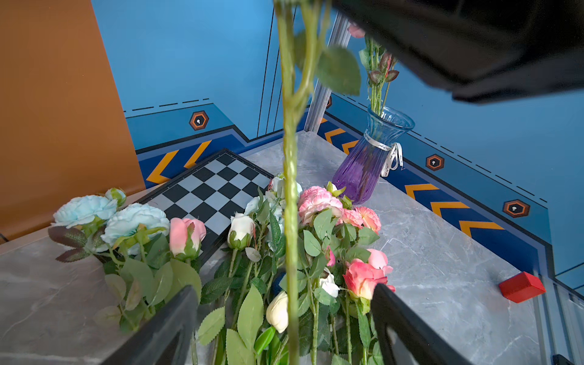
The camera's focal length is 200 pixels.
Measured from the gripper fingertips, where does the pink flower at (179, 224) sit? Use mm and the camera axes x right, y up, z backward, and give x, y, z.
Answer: [-157, -13, -206]
